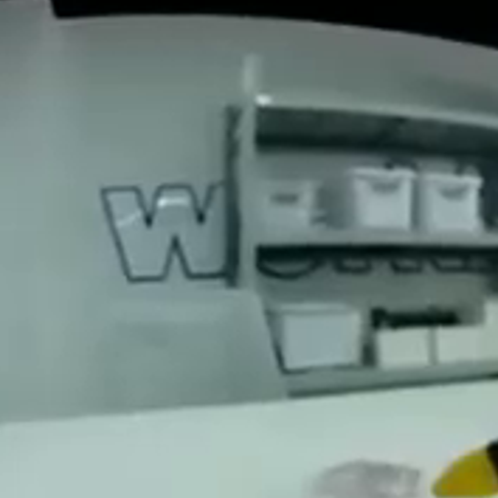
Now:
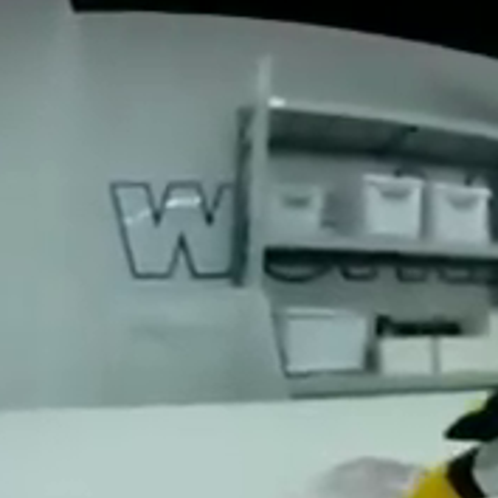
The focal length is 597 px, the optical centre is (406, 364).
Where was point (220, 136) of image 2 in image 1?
[208, 136]
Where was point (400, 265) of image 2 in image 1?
[394, 257]
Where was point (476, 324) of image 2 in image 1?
[473, 313]
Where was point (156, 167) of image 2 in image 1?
[145, 170]
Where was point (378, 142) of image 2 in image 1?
[367, 135]
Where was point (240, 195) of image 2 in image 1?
[230, 194]
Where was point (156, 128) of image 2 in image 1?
[144, 130]
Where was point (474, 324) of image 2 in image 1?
[470, 313]
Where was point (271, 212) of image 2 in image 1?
[262, 210]
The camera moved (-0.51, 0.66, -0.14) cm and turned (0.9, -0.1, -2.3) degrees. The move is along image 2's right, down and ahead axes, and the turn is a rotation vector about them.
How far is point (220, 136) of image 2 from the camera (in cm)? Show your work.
Match in image 1: (208, 136)
Lens distortion: too large to triangulate
Depth by eye ≈ 268.8 cm
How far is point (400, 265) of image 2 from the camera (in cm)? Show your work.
Match in image 1: (394, 257)
Lens distortion: small
With the camera's turn undone = (394, 257) rotated by (-0.9, 0.1, 2.3) degrees = (399, 266)
Disparity in x = 399 − 400 = -1 px, too small to triangulate
Depth by eye ≈ 309.1 cm
